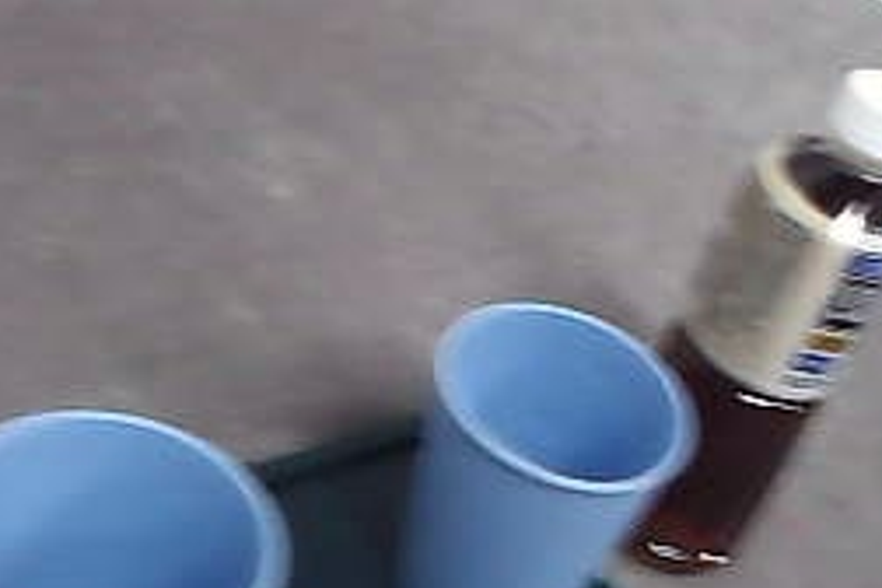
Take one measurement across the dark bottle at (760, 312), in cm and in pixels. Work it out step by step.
Actual span ~ 6.2 cm
Edge pixels: (695, 273), (845, 363)
Span in pixels = sqrt((845 - 695)**2 + (363 - 273)**2) = 175 px
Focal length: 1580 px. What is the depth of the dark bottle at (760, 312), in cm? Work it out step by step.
Distance = focal length * actual span / span in pixels = 1580 * 6.2 / 175 = 56.0 cm
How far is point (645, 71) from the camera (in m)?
0.930
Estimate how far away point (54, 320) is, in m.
0.608
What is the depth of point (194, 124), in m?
0.729
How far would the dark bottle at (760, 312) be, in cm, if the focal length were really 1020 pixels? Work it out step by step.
Distance = focal length * actual span / span in pixels = 1020 * 6.2 / 175 = 36.1 cm
